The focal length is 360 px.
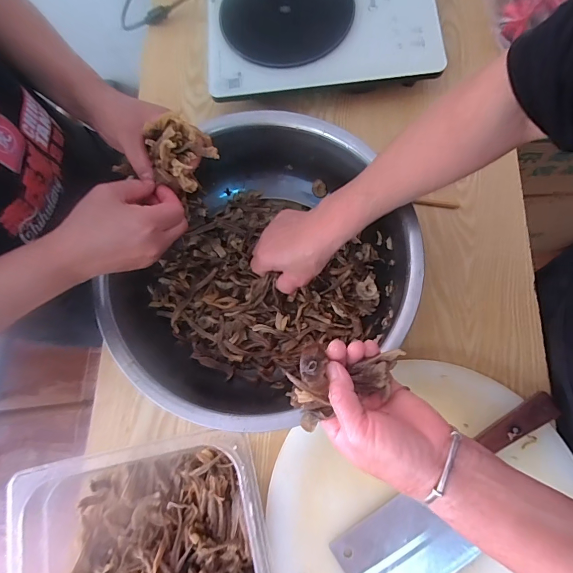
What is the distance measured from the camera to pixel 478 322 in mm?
478

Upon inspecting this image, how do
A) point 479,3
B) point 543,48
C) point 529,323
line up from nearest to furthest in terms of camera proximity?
point 543,48 → point 529,323 → point 479,3

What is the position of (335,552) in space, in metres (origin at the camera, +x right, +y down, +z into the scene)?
(0.055, 0.301, 0.404)

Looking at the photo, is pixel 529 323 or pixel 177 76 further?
pixel 177 76

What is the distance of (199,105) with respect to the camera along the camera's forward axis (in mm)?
592

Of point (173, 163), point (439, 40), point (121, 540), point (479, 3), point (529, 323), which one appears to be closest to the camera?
point (173, 163)

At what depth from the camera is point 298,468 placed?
0.427 metres

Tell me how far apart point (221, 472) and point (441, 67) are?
24.77 inches

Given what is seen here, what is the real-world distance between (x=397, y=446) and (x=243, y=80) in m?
0.524

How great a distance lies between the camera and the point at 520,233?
49.0cm

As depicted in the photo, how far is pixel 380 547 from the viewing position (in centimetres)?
40.0

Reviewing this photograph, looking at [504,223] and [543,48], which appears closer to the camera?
[543,48]

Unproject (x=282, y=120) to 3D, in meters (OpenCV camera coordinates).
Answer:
(-0.005, -0.207, 0.445)

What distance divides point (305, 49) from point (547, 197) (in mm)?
751

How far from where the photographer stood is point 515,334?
0.473 meters

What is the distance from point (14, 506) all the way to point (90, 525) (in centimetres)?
10.8

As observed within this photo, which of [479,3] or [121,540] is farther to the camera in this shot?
[479,3]

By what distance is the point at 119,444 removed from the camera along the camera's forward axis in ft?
1.547

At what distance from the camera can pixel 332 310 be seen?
475 millimetres

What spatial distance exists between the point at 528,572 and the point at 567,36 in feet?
1.192

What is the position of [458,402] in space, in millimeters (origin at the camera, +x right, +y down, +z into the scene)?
(210, 141, 435)

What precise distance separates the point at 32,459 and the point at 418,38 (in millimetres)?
1484

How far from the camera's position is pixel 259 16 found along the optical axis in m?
0.543
